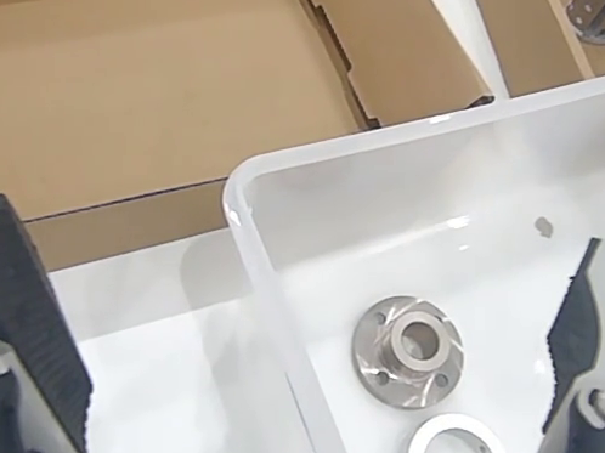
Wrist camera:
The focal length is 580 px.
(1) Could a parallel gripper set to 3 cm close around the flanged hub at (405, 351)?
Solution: No.
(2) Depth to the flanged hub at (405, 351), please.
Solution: Around 28.4 cm.
